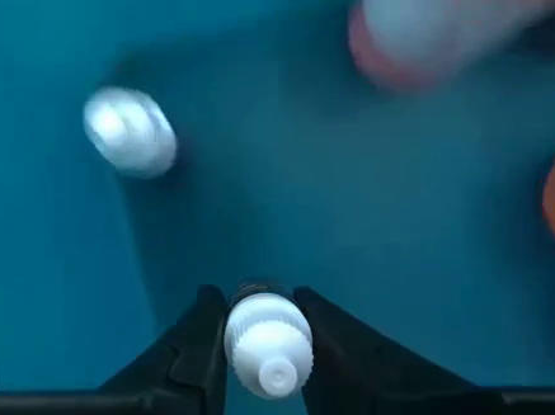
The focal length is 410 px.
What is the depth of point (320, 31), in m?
0.128
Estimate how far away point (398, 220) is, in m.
0.130
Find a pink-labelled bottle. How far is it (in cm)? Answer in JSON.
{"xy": [418, 38], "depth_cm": 9.0}
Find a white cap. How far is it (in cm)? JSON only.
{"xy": [269, 338], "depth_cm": 7.7}
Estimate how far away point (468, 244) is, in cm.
12.9
